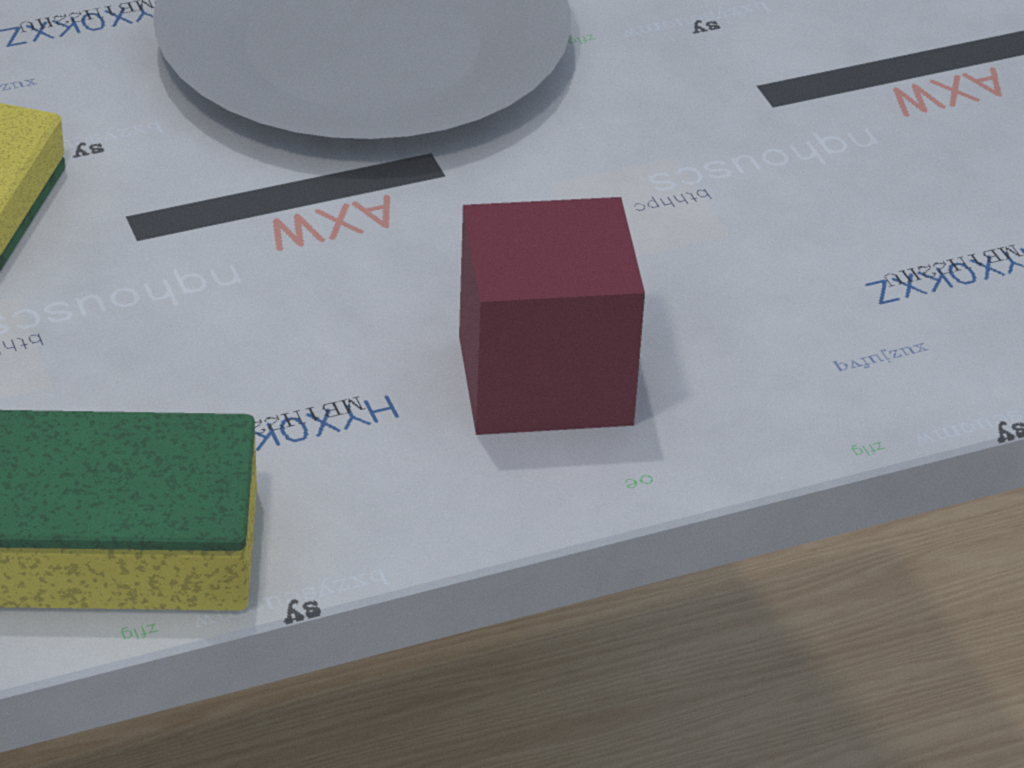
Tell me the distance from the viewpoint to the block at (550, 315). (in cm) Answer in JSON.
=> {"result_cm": 105}
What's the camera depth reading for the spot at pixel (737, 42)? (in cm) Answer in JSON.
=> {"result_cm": 128}
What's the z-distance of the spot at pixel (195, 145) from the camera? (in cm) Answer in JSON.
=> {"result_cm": 121}
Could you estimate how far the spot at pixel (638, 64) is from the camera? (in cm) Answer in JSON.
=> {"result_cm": 126}
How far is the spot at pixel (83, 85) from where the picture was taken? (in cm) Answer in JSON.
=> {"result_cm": 124}
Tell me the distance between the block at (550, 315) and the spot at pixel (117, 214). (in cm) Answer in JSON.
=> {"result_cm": 22}
